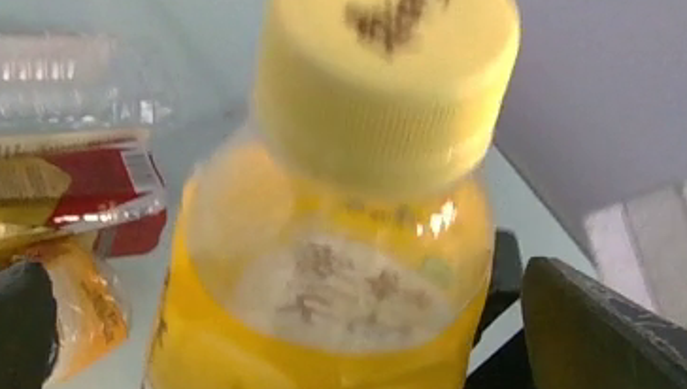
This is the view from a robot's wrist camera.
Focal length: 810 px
how much farther is the spot at (563,240) compared to the spot at (361,270)
65.3 centimeters
how much farther is the spot at (106,289) compared to the spot at (416,197)
37.2 centimeters
Out of the spot at (608,269) and the spot at (338,333), which is closer in?
the spot at (338,333)
The spot at (387,27) to the spot at (416,197), how far?
2.3 centimeters
Along the viewing direction, how far away is the spot at (387,27)?
8.7 centimeters
How far is the spot at (563,240) to the spot at (608,269)?
61.2 centimeters
Distance from the spot at (106,289) to the spot at (338,333)?
37.7 centimeters
